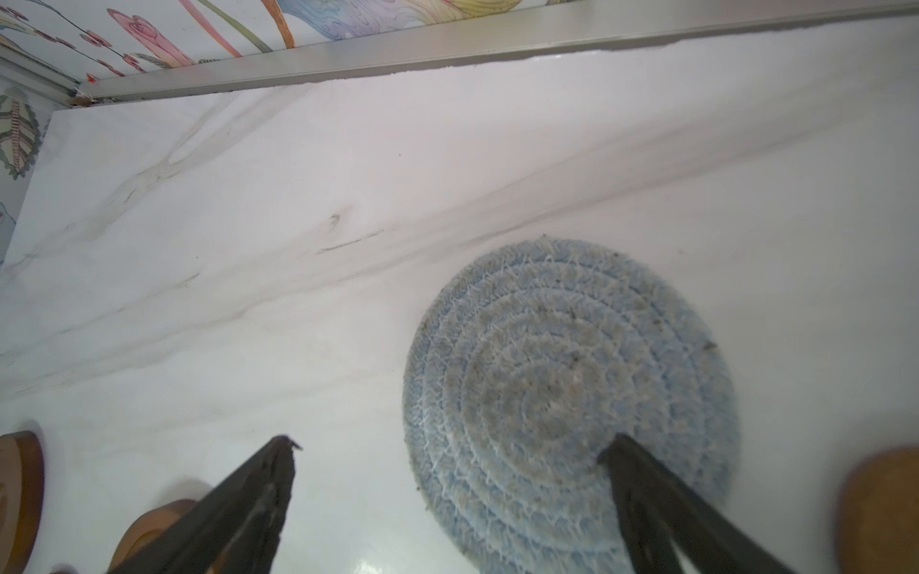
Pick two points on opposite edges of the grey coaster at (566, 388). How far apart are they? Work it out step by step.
Physical span ≈ 11.1 cm
Edge pixels: (402, 405), (737, 405)
Span in pixels = 737 − 402 = 335 px
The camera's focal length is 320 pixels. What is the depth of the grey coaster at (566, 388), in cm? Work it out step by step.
Depth = focal length × physical span ÷ span in pixels = 320 × 11.1 ÷ 335 = 10.6 cm
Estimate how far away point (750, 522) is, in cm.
8.6
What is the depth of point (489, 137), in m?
0.14
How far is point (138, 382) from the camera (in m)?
0.22
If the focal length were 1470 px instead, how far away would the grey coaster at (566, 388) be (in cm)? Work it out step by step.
Depth = focal length × physical span ÷ span in pixels = 1470 × 11.1 ÷ 335 = 48.7 cm
